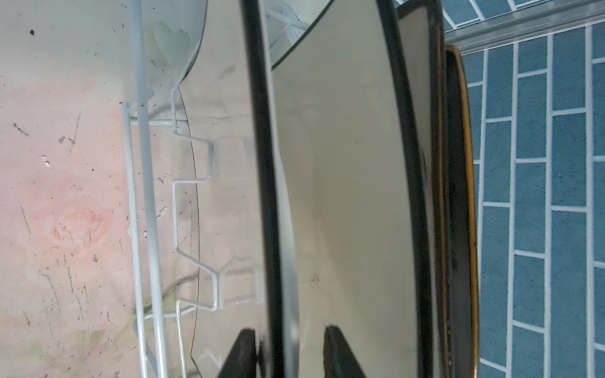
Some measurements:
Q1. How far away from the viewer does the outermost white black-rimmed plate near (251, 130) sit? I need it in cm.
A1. Roughly 6.0 cm.

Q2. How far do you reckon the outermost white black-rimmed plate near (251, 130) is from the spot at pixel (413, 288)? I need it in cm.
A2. About 7.7 cm.

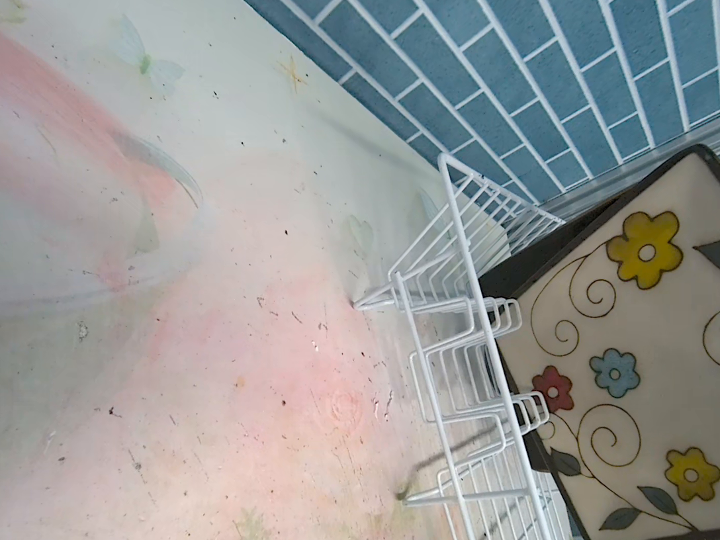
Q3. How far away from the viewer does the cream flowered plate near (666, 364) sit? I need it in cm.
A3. Roughly 32.5 cm.

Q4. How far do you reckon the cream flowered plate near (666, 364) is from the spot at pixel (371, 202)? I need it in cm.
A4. About 27.5 cm.

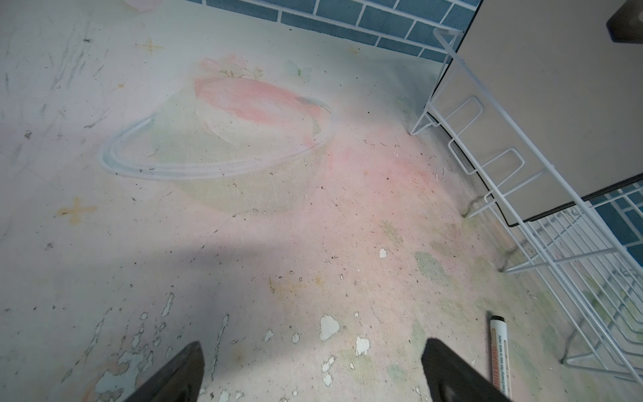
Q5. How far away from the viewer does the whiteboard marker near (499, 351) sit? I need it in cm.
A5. Roughly 24.0 cm.

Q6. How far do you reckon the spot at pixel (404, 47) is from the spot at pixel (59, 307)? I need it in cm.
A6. About 67.0 cm.

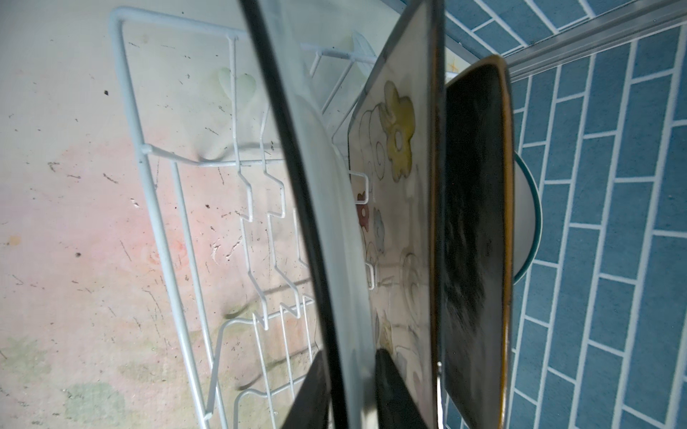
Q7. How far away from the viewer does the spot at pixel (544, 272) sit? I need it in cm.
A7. Roughly 40.2 cm.

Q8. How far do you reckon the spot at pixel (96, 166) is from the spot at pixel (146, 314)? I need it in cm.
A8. About 12.2 cm.

